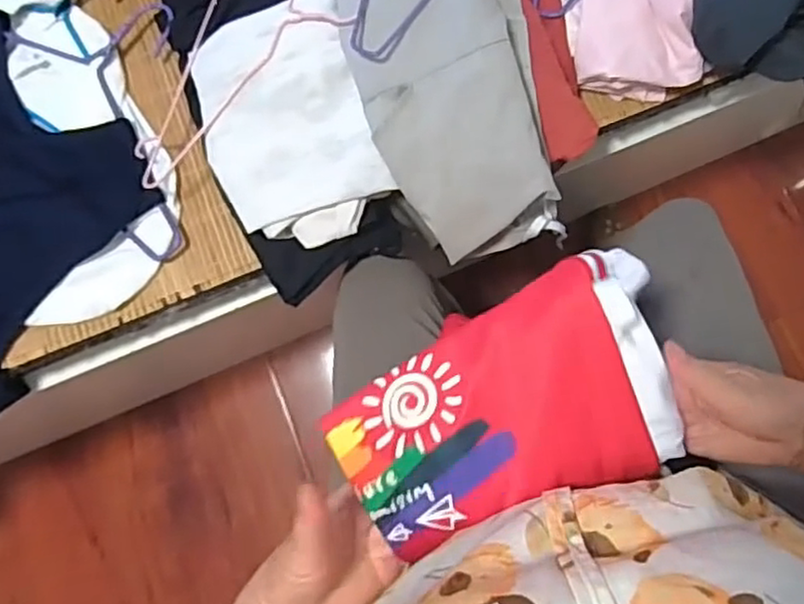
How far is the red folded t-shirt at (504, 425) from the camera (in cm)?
42.0
